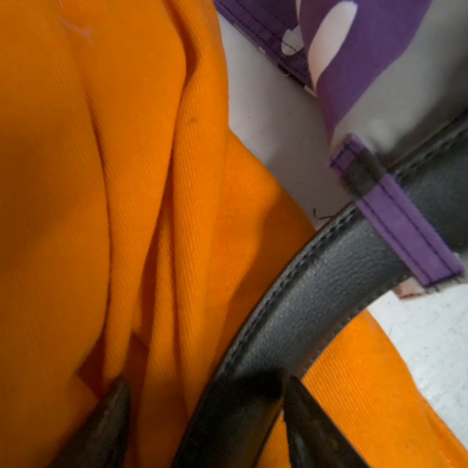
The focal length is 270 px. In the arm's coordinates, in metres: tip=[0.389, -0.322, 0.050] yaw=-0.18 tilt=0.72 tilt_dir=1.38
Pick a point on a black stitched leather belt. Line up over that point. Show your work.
Black stitched leather belt: pixel (321, 284)
Going straight down, the gripper lands at: (204, 389)
Gap right in the image ≈ 0.036 m
Gap up in the image ≈ 0.033 m
Image right, in the arm's axes = (cos(yaw), sin(yaw)) = (cos(-0.18), sin(-0.18)) = (0.984, -0.179)
Image up, in the arm's axes = (-sin(yaw), cos(yaw)) = (0.179, 0.984)
Move = gap right × image right + gap up × image up = 0.036 × (0.984, -0.179) + 0.033 × (0.179, 0.984) = (0.041, 0.026) m
Goal = tip + move = (0.389, -0.322) + (0.041, 0.026) = (0.430, -0.296) m
Length of the move = √(0.041² + 0.026²) = 0.049 m
Lined up before the move (within 0.02 m)? 0.049 ≥ 0.02, so no
